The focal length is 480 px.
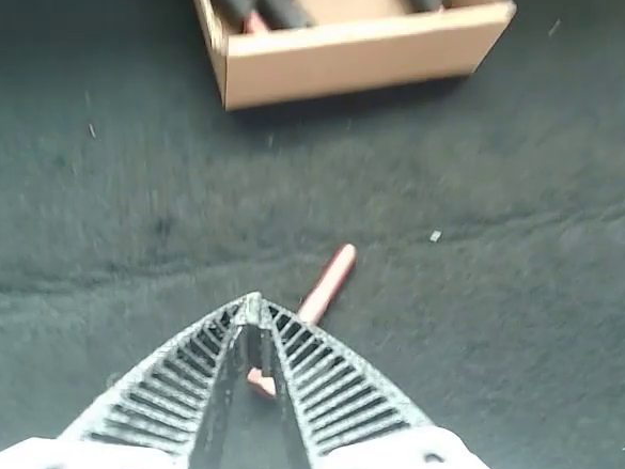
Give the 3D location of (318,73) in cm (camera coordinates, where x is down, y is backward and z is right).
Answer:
(-7.9, -23.8, 0.3)

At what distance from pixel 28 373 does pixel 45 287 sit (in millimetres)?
31

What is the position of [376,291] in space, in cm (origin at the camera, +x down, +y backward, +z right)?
(2.5, -21.4, 2.8)

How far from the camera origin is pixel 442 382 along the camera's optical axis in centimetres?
20.7

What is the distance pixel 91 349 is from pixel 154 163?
0.270ft

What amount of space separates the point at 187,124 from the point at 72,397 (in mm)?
125

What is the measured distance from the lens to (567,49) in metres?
0.30

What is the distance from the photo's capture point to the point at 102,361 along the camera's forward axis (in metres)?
0.18

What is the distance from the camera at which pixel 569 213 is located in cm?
25.6

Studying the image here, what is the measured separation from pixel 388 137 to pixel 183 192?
106mm

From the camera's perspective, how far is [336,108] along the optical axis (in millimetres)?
247

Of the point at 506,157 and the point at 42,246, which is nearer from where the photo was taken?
the point at 42,246

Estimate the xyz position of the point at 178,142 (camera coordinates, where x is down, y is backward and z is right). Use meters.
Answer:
(-0.042, -0.219, -0.061)

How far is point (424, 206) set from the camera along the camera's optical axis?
23.6 cm

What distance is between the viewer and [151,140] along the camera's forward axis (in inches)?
8.53

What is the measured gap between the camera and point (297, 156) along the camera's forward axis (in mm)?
231

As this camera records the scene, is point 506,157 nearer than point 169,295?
No

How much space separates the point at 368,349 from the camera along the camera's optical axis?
20.4cm

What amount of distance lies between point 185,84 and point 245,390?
145 mm

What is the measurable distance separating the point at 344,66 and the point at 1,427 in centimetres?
20.8
